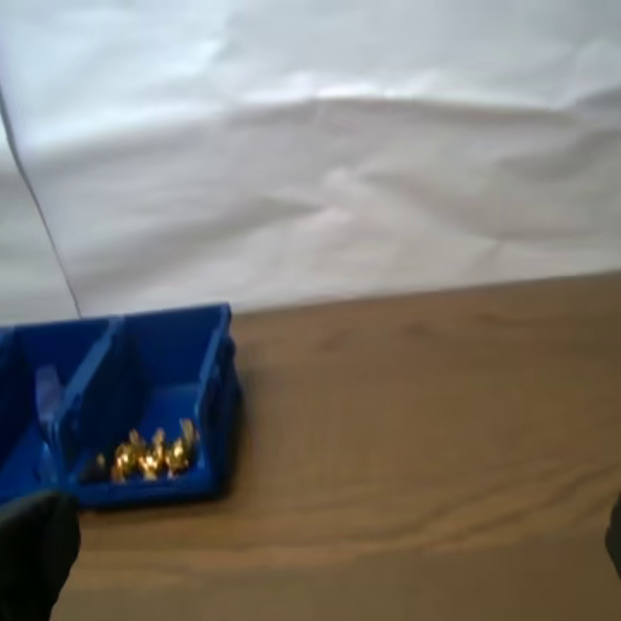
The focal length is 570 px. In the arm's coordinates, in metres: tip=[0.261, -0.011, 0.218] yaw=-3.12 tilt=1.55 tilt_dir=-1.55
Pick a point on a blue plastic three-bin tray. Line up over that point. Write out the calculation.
Blue plastic three-bin tray: at (142, 364)
Where the gripper would land: below the image
Gap right in the image ≈ -0.214 m
Gap up in the image ≈ 0.343 m
Image right, in the arm's axes = (cos(yaw), sin(yaw)) = (cos(-3.12), sin(-3.12)) = (-1.000, -0.022)
Image up, in the arm's axes = (-sin(yaw), cos(yaw)) = (0.022, -1.000)
Move = gap right × image right + gap up × image up = -0.214 × (-1.000, -0.022) + 0.343 × (0.022, -1.000) = (0.222, -0.338) m
Goal = tip + move = (0.261, -0.011) + (0.222, -0.338) = (0.483, -0.349) m
Length of the move = √(0.222² + (-0.338)²) = 0.404 m
Lined up to begin with (within 0.02 m)? 0.404 ≥ 0.02, so no
